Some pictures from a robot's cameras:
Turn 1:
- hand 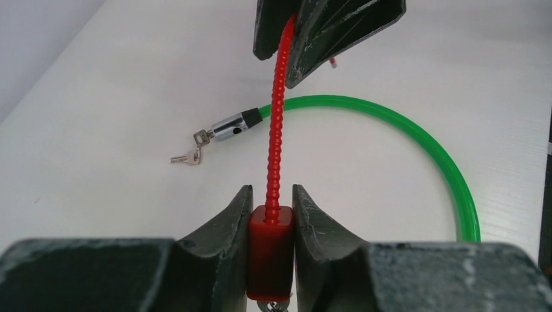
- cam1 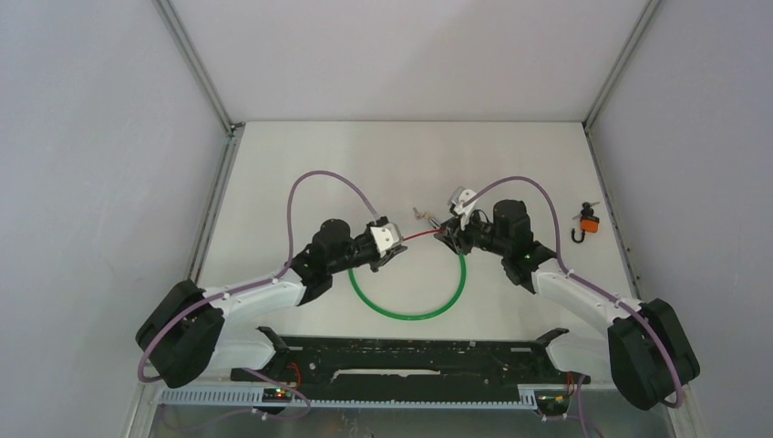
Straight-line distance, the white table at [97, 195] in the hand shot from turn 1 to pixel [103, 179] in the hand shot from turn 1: 2.2 cm.
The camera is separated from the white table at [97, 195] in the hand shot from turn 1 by 34.2 cm.
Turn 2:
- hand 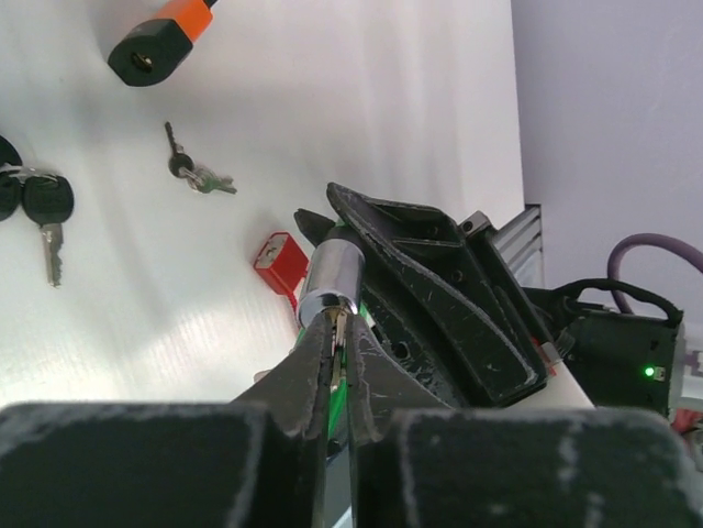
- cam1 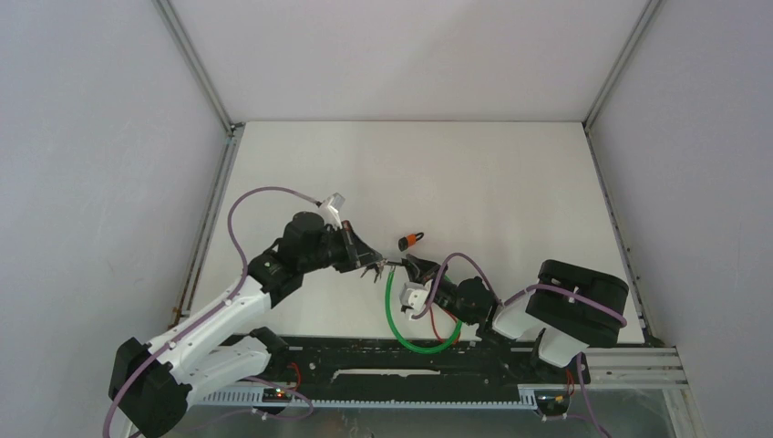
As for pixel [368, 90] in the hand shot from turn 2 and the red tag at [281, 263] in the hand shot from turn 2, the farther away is pixel [368, 90] in the hand shot from turn 2.
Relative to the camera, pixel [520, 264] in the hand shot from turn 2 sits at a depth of 72.4 cm.
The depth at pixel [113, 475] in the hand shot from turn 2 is 3.1 cm.
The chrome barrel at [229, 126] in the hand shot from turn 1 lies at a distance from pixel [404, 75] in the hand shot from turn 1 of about 20.9 cm.
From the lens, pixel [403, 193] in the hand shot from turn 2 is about 46.8 cm away.
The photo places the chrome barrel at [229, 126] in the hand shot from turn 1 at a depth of 32.2 cm.
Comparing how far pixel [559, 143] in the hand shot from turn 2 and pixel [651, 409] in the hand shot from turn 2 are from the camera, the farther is pixel [559, 143] in the hand shot from turn 2.
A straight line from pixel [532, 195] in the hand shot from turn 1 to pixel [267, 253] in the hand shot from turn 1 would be 26.3 cm long.
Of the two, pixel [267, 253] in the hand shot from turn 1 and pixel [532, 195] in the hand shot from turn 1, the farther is pixel [532, 195] in the hand shot from turn 1.
